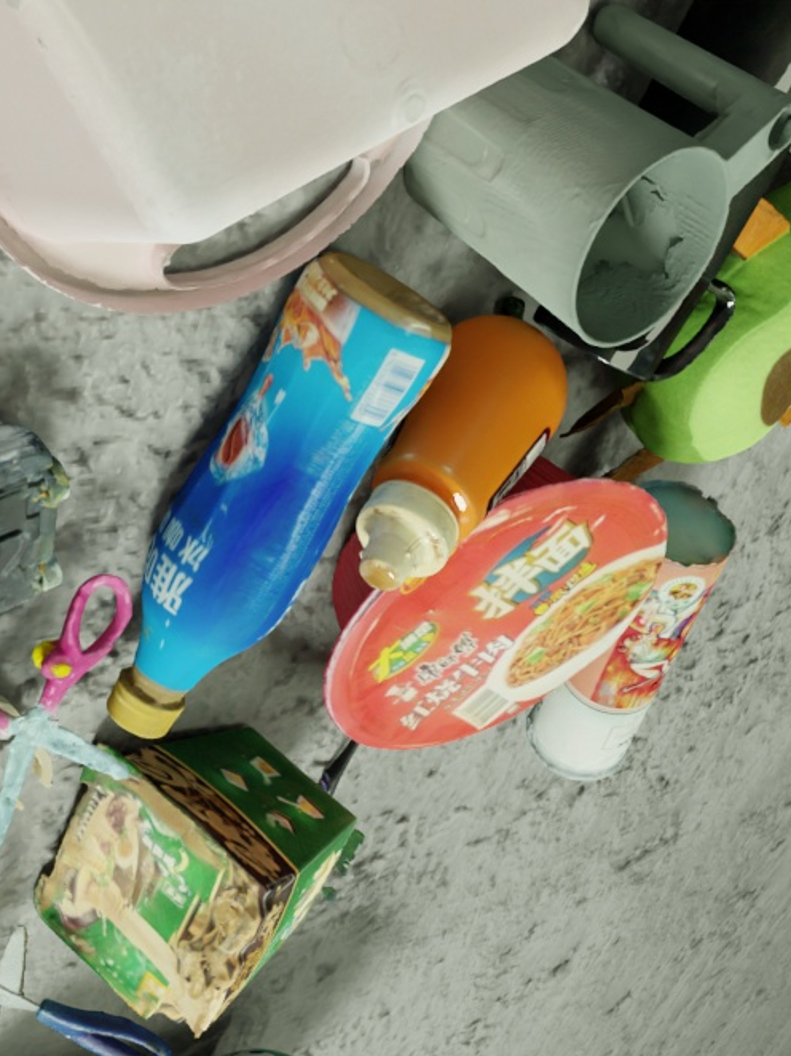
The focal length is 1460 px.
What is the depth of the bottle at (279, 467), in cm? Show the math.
Edges: (395, 280), (132, 736)
Physical span ≈ 21.6 cm
Apparent span = √((395 - 132)² + (736 - 280)²) = 526 px
Distance from the camera = focal length × physical span / apparent span = 1460 × 21.6 / 526 = 60.0 cm
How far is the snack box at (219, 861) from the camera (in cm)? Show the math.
Edges: (279, 750), (92, 969)
Physical span ≈ 14.3 cm
Apparent span = √((279 - 92)² + (969 - 750)²) = 288 px
Distance from the camera = focal length × physical span / apparent span = 1460 × 14.3 / 288 = 72.5 cm
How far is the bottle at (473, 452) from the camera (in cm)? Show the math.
Edges: (532, 326), (386, 591)
Physical span ≈ 13.0 cm
Apparent span = √((532 - 386)² + (591 - 326)²) = 303 px
Distance from the camera = focal length × physical span / apparent span = 1460 × 13.0 / 303 = 62.6 cm
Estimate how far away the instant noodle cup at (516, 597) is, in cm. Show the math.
Edges: (328, 662), (661, 566)
Physical span ≈ 17.5 cm
Apparent span = √((661 - 328)² + (662 - 566)²) = 347 px
Distance from the camera = focal length × physical span / apparent span = 1460 × 17.5 / 347 = 73.6 cm
